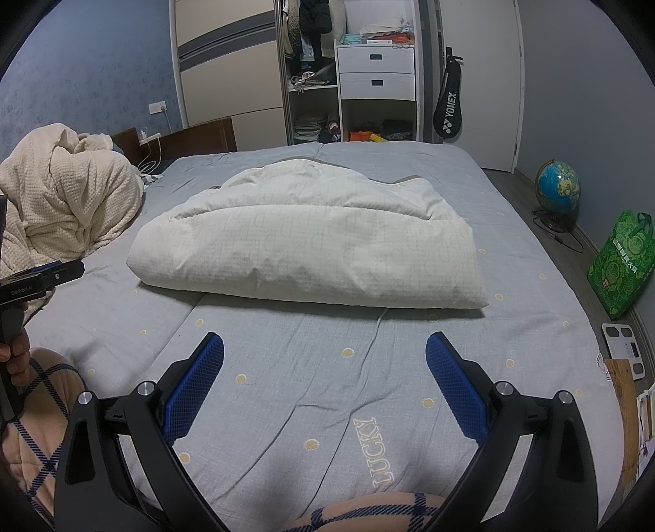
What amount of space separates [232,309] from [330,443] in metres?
0.228

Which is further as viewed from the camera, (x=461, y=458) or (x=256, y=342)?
(x=256, y=342)

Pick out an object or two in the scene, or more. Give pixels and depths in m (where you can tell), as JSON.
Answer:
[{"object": "grey bedsheet", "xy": [374, 454], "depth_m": 0.178}, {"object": "black racket bag", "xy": [449, 110], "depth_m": 1.559}, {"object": "white bathroom scale", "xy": [624, 348]}]

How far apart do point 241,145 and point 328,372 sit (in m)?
1.881

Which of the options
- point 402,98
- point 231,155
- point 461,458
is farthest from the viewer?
point 402,98

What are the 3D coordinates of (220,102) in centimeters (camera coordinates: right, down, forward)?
(-80.2, -124.6, 148.9)

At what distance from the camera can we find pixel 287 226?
0.302 meters

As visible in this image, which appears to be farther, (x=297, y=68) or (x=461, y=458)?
(x=297, y=68)

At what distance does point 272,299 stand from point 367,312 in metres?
0.134

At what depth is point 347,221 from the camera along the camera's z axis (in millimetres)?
305

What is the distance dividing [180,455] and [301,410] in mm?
145

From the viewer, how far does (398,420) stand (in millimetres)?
202

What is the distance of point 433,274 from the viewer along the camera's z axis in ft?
0.890

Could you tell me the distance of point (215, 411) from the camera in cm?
21.9

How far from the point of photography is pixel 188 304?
35.5cm

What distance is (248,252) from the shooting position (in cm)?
30.1

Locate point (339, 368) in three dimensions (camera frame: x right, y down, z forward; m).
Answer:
(0.015, 0.111, 0.259)

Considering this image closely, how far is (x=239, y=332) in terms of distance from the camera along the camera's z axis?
0.306m
